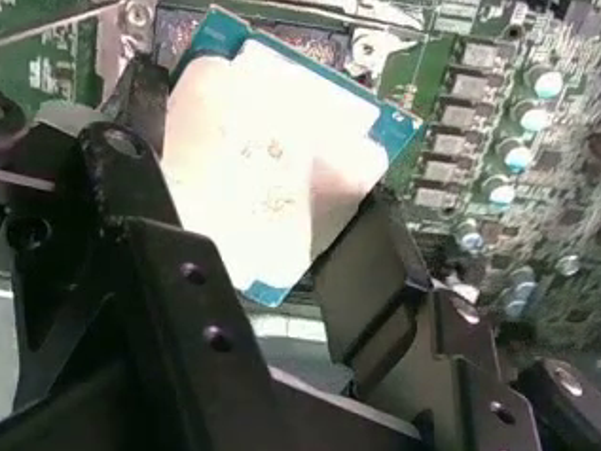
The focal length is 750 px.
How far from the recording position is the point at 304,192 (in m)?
0.147

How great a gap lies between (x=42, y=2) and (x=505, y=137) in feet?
0.512

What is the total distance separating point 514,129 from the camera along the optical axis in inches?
10.12

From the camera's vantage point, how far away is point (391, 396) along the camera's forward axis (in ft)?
0.377

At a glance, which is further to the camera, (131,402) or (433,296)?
(433,296)

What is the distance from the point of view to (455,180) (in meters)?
0.267

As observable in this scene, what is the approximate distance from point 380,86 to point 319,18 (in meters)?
0.031

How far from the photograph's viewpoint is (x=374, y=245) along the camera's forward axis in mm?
142

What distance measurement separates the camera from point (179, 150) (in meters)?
0.136

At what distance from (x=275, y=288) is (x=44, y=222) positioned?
0.199 ft

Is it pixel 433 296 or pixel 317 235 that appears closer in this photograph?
pixel 433 296

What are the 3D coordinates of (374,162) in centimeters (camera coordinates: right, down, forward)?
(1.4, -1.2, 14.7)

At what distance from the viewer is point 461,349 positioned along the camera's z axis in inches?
4.47

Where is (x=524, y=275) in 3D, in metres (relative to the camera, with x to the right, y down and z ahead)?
(0.081, 0.018, 0.288)

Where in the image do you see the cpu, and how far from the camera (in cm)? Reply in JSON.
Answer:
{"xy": [273, 173], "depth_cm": 14.4}

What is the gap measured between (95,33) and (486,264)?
0.526 feet

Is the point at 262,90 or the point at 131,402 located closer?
the point at 131,402

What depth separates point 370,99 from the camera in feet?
0.462
